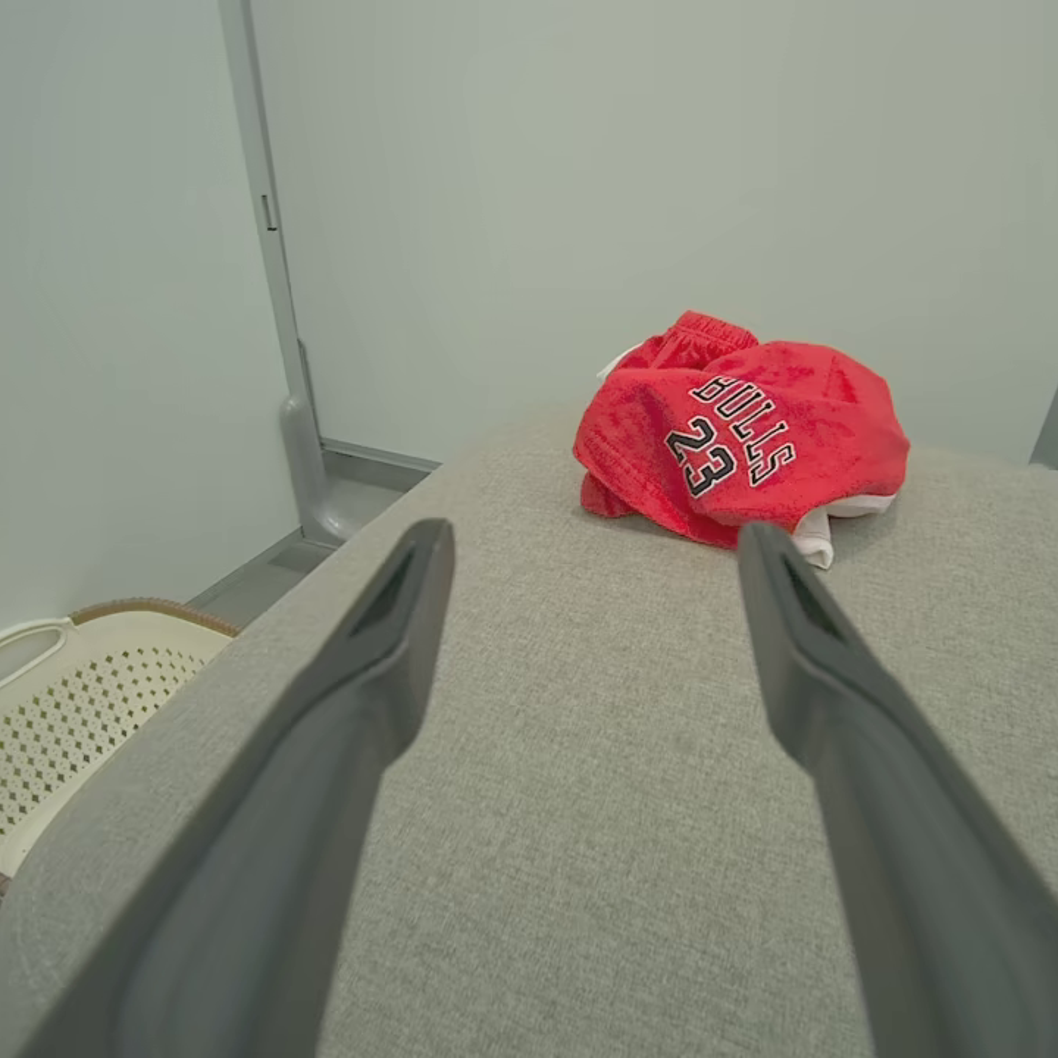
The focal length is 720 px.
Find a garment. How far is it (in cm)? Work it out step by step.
Position in the image: (744, 434)
Endpoints: (591, 399), (904, 481)
Size in pixels = √((904 − 591)² + (481 − 399)²) = 324 px
True size ≈ 16.9 cm
Depth = focal length × true size / size in pixels = 720 × 16.9 / 324 = 37.6 cm
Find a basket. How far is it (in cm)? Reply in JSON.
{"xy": [43, 722], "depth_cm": 63.4}
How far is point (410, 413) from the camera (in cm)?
106.0
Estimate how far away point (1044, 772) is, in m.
0.261
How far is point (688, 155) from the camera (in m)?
0.764
